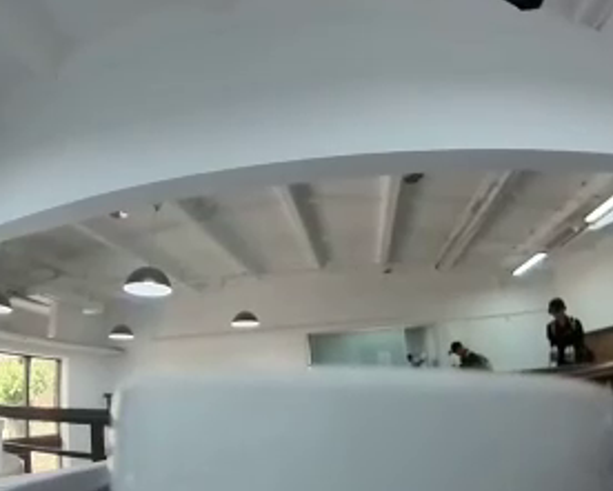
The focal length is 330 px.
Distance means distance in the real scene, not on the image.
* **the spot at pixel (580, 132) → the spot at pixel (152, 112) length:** 2.60 metres
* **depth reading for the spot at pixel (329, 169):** 1.79 metres
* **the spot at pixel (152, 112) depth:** 2.05 metres
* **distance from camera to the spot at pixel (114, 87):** 2.23 metres
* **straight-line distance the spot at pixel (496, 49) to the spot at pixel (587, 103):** 0.67 metres
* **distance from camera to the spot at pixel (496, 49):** 1.85 metres
